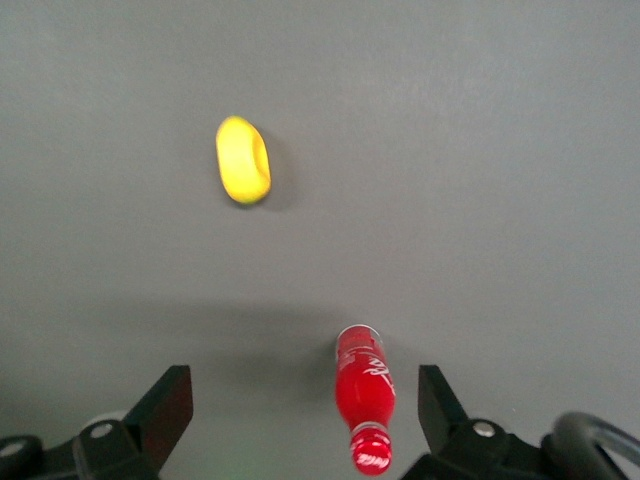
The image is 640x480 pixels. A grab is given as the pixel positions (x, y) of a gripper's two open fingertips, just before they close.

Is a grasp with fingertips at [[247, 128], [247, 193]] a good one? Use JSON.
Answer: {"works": false, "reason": "too_narrow"}

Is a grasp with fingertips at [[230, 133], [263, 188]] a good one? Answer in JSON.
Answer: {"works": false, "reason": "too_narrow"}

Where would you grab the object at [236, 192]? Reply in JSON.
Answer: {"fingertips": [[215, 165], [277, 157]]}

